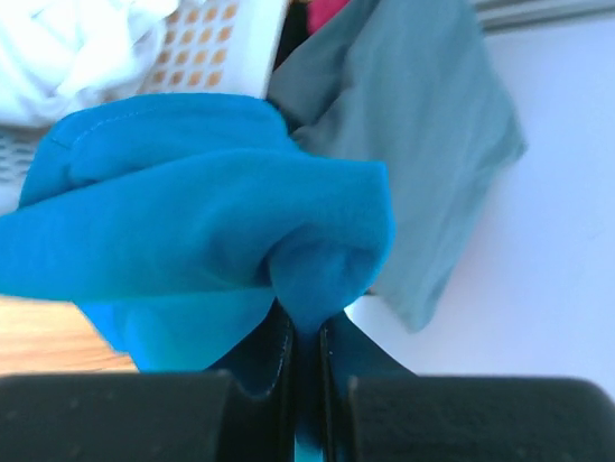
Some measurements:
- If you stretched a string from the point at (598, 175) straight to the point at (420, 233), how long would it be?
A) 293 mm
B) 152 mm
C) 567 mm
D) 79 mm
- B)
- If you stretched a string from the point at (18, 261) straight to the point at (350, 93), how long would it be?
A) 397 mm
B) 868 mm
C) 181 mm
D) 1899 mm
- C)
- If you stretched a string from the point at (282, 209) straight to the point at (53, 99), how long would it be?
A) 214 mm
B) 328 mm
C) 139 mm
- C)
- The point at (53, 99) nearer to the lens than the point at (18, 261)?
A) No
B) Yes
- A)
- Please report the distance between the lens and the point at (598, 175).
A) 329 mm
B) 150 mm
- A)
- In this picture, how far from the camera is the point at (255, 58)?
A) 790 mm
B) 195 mm
C) 393 mm
- B)
- Tell me how far into the scene the point at (350, 93) sits, measured from the camera.
A) 169 mm
B) 245 mm
- B)
- i need the depth for the point at (282, 209)
A) 60 mm
B) 231 mm
C) 118 mm
D) 31 mm
- C)
